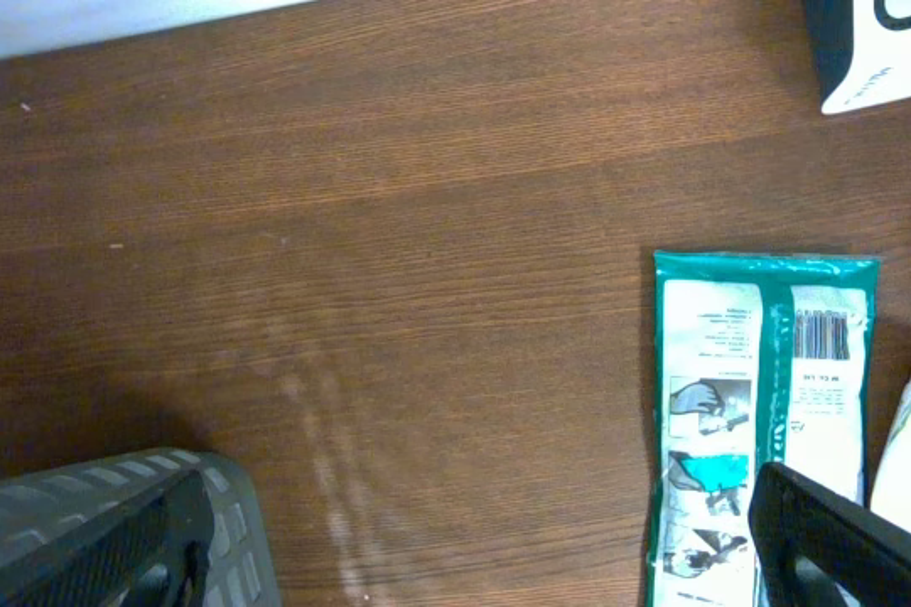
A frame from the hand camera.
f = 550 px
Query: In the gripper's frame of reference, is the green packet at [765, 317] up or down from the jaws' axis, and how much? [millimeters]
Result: down 87
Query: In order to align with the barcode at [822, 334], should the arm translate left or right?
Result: right
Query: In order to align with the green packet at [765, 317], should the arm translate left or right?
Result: right
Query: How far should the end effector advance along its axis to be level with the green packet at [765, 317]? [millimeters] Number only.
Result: 236
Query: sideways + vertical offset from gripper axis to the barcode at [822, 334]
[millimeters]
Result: right 214, down 96
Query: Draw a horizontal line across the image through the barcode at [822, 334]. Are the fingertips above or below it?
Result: below
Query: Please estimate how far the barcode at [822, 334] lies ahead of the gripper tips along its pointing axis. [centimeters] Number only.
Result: 23
